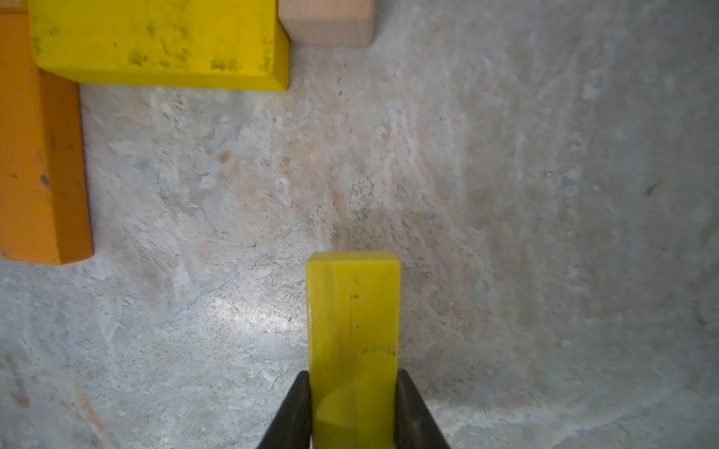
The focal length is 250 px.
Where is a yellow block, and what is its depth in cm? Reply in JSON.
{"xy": [353, 281], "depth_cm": 7.6}
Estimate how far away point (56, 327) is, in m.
0.129
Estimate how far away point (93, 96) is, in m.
0.107
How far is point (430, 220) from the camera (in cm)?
10.0
